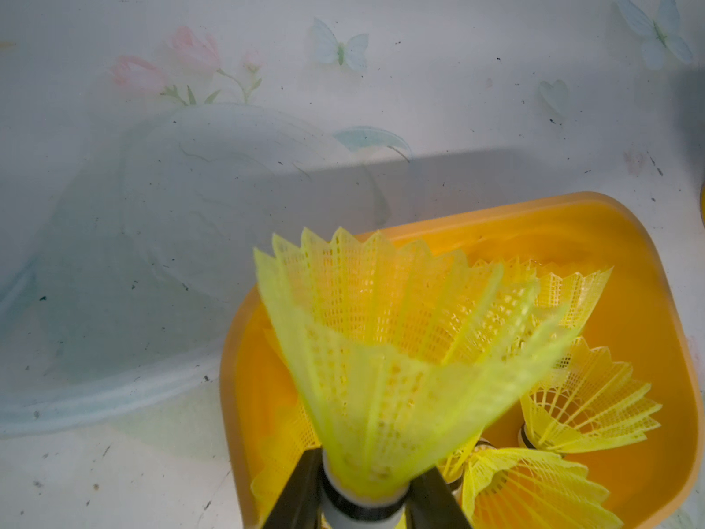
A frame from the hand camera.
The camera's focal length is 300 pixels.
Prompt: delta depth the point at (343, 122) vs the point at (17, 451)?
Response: 2.9 inches

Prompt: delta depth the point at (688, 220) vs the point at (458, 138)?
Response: 2.0 inches

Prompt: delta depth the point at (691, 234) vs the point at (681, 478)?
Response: 5.4 inches

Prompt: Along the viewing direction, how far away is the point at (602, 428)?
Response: 6.2 inches

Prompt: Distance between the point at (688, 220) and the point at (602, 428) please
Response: 10.4 inches

